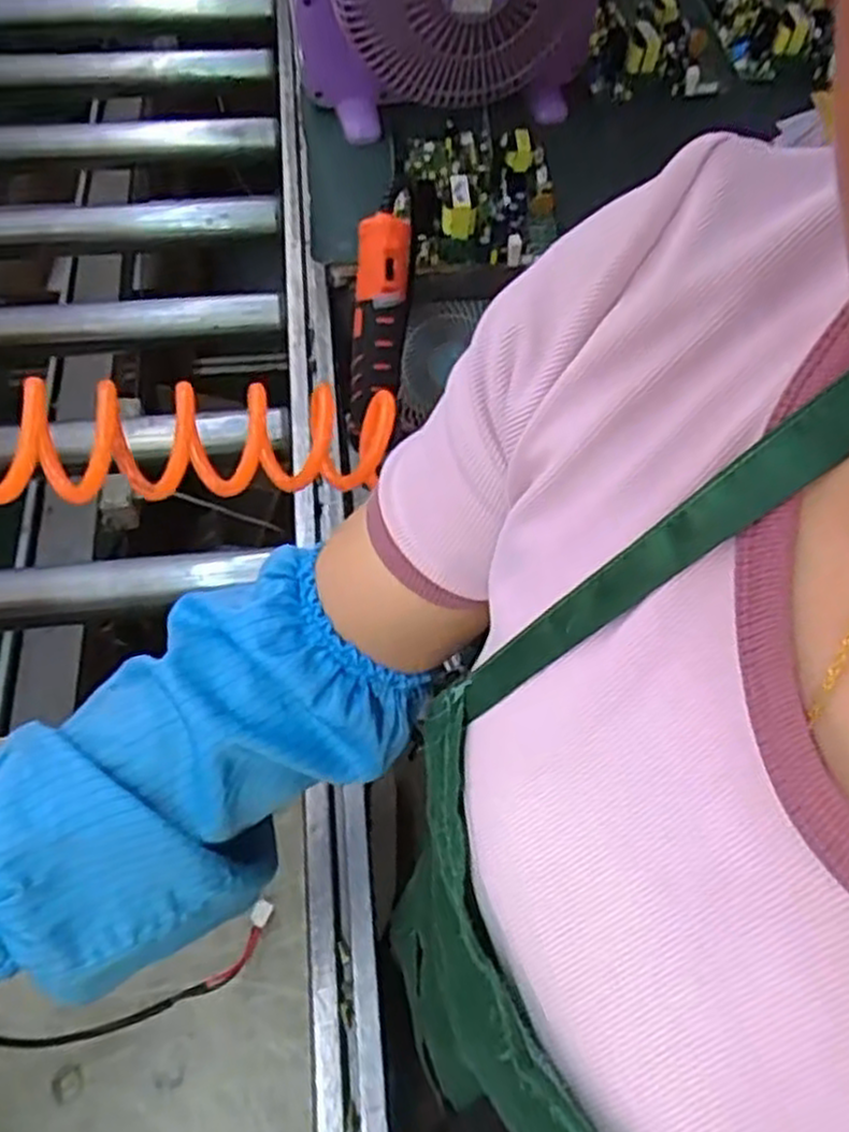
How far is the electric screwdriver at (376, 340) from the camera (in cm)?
69.2
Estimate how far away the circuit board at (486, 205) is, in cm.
81.0
